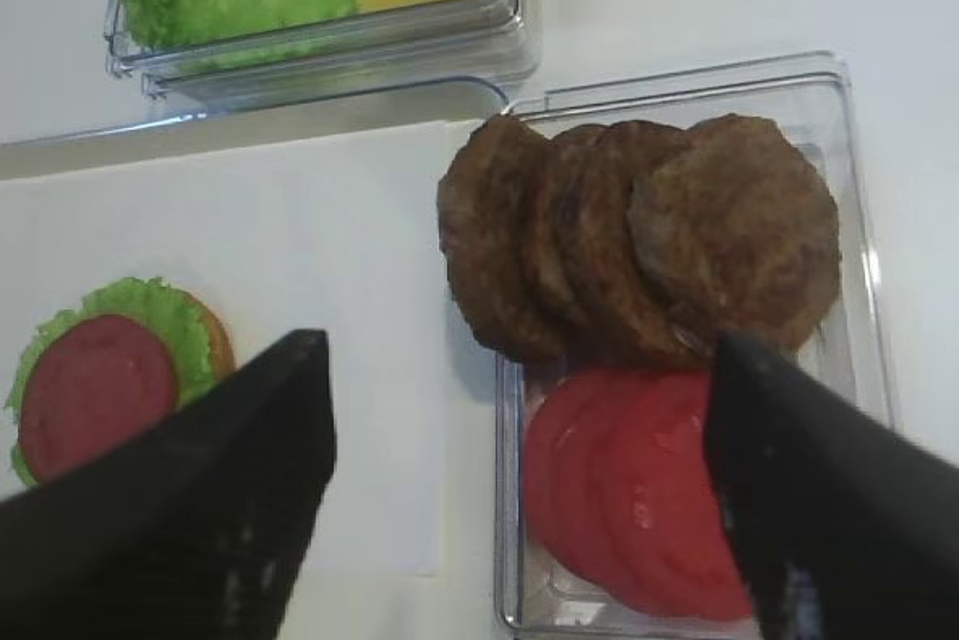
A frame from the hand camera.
Question: Work out how far left or right the brown patty at (483, 185) is from the claw.
Answer: Left 1.2 centimetres.

Question: Where does the hamburger at (117, 363) sit laterally compared with the fingertips?
Answer: Left 18.2 centimetres.

Question: How far must the end effector move forward until its tips are level with the hamburger at (117, 363)?
Answer: 20.9 centimetres.

